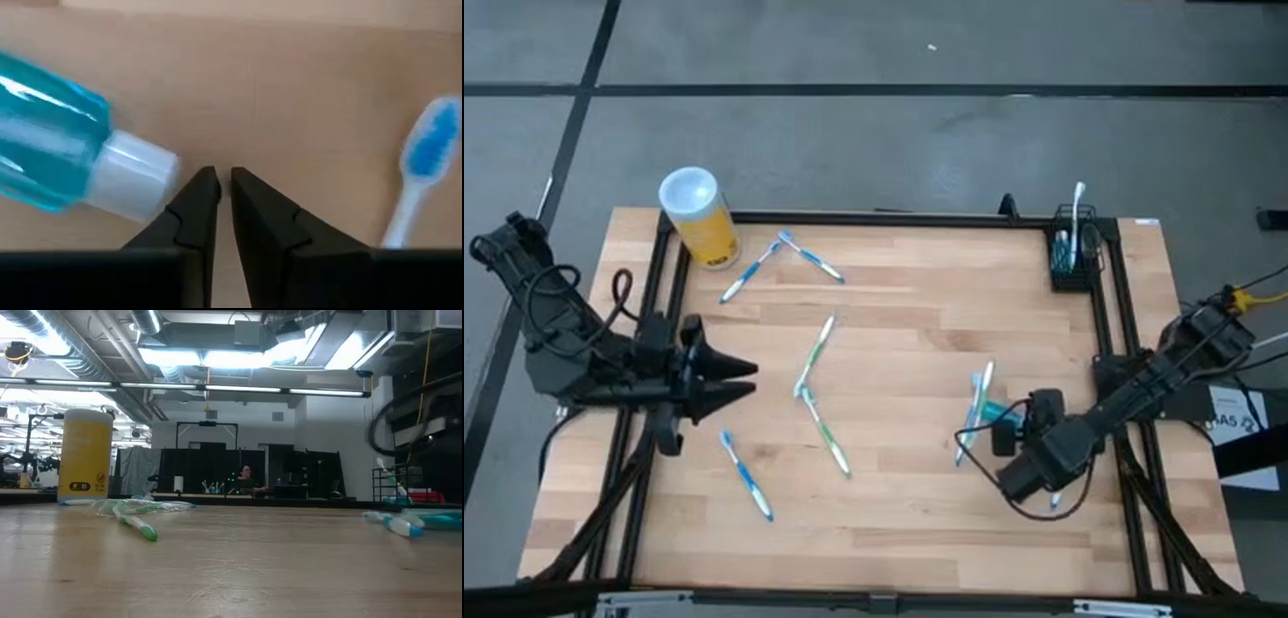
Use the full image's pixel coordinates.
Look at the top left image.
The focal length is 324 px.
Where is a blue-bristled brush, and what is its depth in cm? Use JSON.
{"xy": [420, 169], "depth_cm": 11.2}
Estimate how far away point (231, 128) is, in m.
0.106
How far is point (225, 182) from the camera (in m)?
0.107
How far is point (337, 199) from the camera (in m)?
0.109
